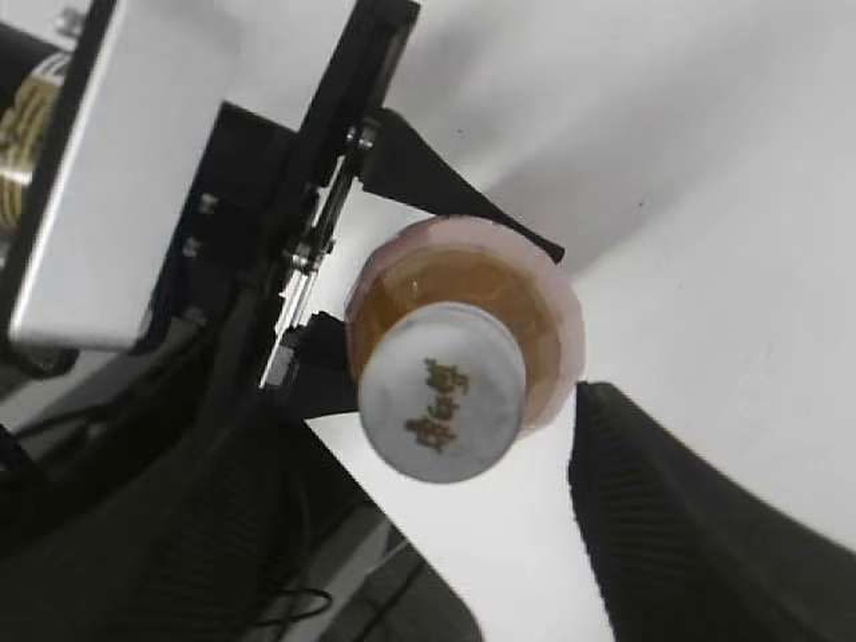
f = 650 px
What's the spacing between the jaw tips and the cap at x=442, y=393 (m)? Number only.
0.015
